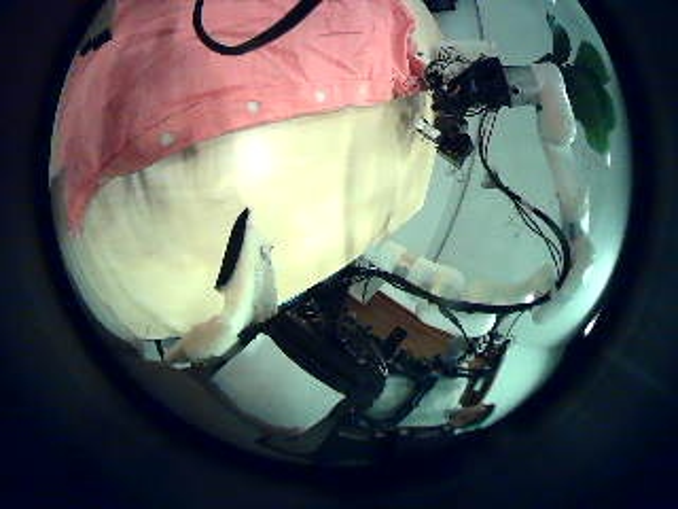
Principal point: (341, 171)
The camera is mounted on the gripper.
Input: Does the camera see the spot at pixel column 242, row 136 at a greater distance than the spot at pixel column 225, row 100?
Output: Yes
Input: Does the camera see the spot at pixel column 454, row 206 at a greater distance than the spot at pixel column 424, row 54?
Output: Yes
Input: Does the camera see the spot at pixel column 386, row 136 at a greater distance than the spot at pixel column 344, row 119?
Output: Yes
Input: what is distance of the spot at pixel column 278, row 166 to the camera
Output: 18.0 centimeters
